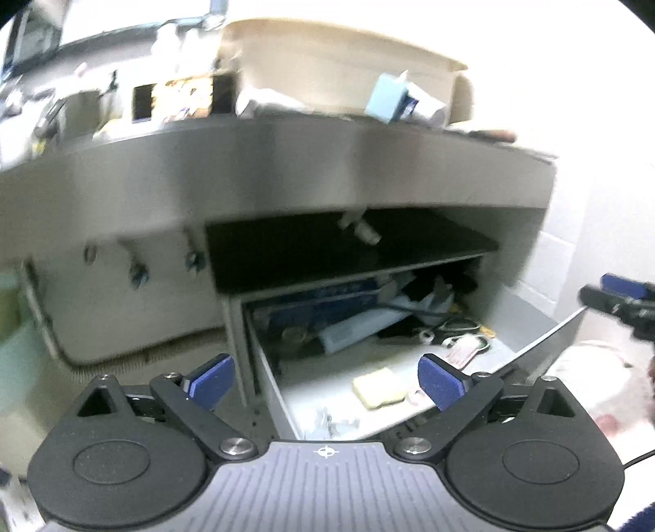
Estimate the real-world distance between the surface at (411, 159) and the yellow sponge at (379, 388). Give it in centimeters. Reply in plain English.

The surface at (411, 159) and the yellow sponge at (379, 388) are 26.8 centimeters apart.

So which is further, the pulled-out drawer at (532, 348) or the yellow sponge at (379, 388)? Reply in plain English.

Checking the pulled-out drawer at (532, 348) against the yellow sponge at (379, 388), the farther from the camera turns out to be the yellow sponge.

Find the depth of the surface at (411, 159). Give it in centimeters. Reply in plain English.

The scene depth at the surface at (411, 159) is 24.4 centimeters.

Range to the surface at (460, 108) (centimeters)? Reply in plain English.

The surface at (460, 108) lies at roughly 49.7 centimeters from the camera.

